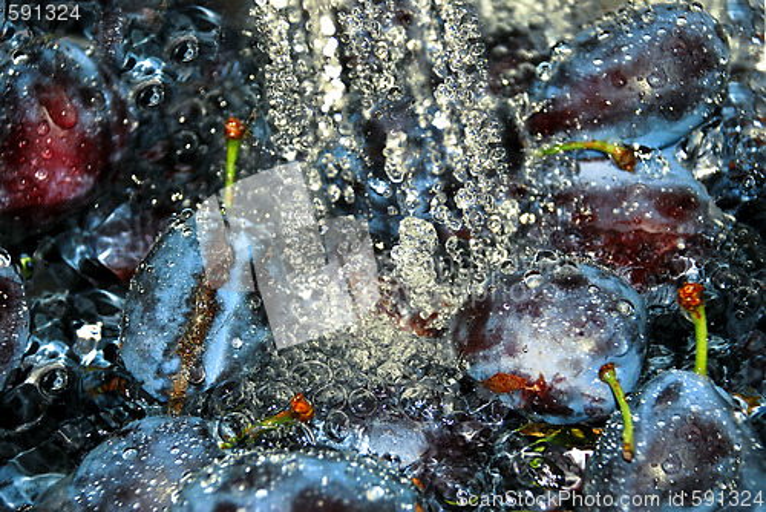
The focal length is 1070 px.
Does the camera see the surface at (561, 108) from a shorter distance than the plum stem @ (624, 408)? True or false? False
the depth at the plum @ (192, 313) (centimeters)? Answer in a sentence. The camera is separated from the plum @ (192, 313) by 24.7 cm.
Range to the surface at (317, 361) (centimeters)? Answer in a sentence. Seen from the camera, the surface at (317, 361) lies at a depth of 26.7 cm.
